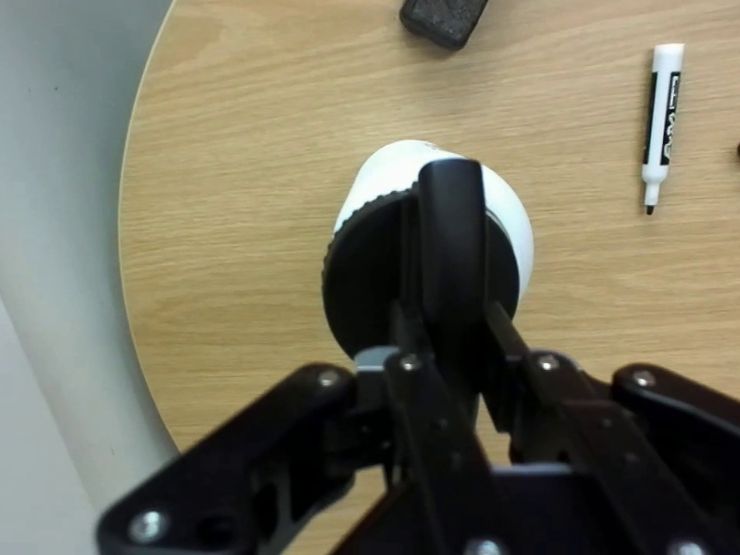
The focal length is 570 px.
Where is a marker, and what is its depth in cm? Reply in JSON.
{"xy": [665, 82], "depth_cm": 39.3}
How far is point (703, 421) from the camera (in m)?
0.106
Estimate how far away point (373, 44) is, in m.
0.409
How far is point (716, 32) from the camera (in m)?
0.396
